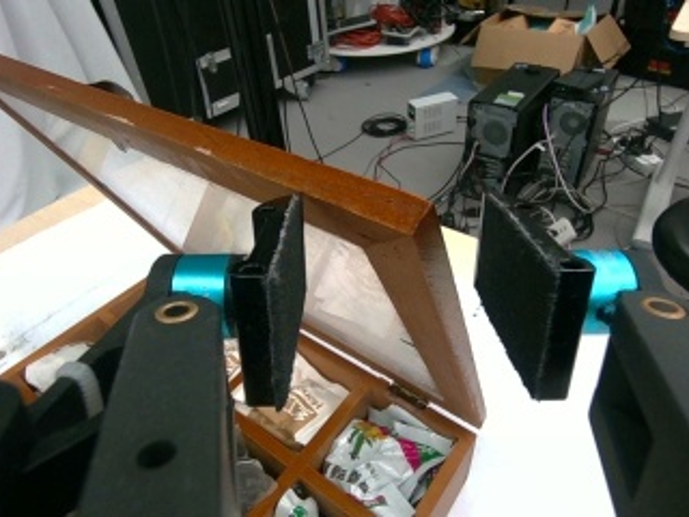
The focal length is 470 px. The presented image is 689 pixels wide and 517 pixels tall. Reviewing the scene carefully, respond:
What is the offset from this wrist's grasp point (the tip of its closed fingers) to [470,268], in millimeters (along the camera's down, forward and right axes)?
(2, 309, 103)

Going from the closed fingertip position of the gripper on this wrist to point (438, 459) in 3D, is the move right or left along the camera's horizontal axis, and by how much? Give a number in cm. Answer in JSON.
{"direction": "right", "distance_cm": 3.5}

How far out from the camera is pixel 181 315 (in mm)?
72

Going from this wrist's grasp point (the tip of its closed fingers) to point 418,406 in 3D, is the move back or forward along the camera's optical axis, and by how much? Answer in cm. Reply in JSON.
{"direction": "forward", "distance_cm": 14.2}

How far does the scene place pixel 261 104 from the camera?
4.163 feet

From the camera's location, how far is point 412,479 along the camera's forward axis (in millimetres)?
226

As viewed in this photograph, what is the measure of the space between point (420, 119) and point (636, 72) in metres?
1.303

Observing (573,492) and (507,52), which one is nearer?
(573,492)

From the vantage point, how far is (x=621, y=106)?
2132 mm

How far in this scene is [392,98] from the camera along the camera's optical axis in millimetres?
2358

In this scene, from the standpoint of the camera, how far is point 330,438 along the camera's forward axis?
246mm

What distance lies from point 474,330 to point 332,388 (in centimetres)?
13.4

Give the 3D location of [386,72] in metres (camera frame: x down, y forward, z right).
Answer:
(-1.057, 2.644, 0.239)

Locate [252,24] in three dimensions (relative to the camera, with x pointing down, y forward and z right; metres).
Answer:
(-0.579, 1.158, -0.226)

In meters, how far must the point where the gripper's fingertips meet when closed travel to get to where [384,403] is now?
0.168

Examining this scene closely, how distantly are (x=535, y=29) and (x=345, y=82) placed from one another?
38.57 inches

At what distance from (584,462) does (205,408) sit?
0.291 metres

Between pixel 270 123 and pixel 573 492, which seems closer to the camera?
pixel 573 492

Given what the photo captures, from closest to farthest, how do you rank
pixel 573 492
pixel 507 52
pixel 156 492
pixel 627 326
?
pixel 156 492 < pixel 627 326 < pixel 573 492 < pixel 507 52

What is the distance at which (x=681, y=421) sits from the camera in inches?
2.09

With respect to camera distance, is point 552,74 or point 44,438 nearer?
point 44,438

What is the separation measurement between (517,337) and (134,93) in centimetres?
183.7

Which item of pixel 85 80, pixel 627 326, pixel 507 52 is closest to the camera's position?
pixel 627 326

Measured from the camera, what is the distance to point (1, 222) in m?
1.462

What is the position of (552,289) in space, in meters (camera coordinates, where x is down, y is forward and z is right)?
(0.005, 0.078, 0.035)

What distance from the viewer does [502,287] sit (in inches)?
3.93

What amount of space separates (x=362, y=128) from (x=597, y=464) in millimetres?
1984
